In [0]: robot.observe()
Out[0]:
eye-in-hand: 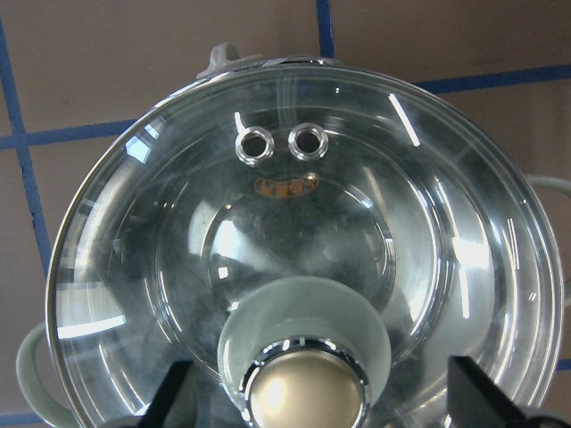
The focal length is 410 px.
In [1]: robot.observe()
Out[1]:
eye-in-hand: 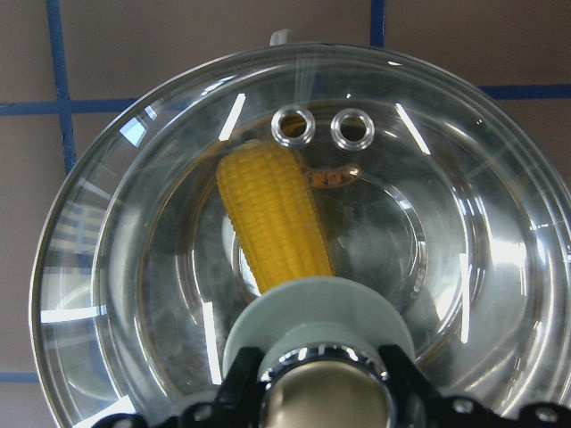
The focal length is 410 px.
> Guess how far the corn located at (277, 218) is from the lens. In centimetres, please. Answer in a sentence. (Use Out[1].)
I'd estimate 23.2 cm.
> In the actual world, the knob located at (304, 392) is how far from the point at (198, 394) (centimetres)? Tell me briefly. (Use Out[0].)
Around 12.5 cm, point to point.
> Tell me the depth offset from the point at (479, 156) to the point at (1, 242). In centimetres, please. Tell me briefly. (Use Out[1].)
Around 14.1 cm deeper.
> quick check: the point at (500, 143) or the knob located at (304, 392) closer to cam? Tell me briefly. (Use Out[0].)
Looks like the knob located at (304, 392).
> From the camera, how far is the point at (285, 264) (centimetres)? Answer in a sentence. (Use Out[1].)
It's 23.6 cm away.
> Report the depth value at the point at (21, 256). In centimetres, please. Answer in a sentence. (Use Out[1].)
The camera is 34.7 cm from the point at (21, 256).
